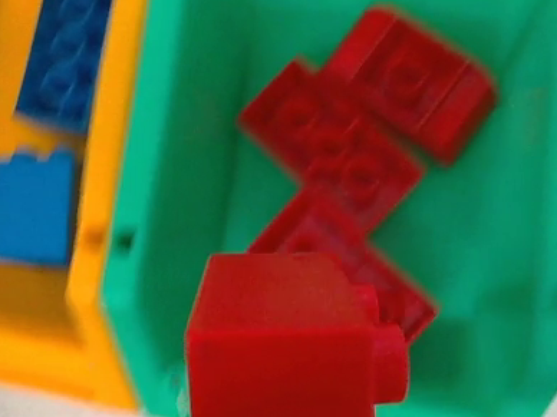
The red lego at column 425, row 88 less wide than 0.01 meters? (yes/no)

no

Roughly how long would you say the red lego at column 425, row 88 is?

Lengthwise, the red lego at column 425, row 88 comes in at around 0.059 meters.

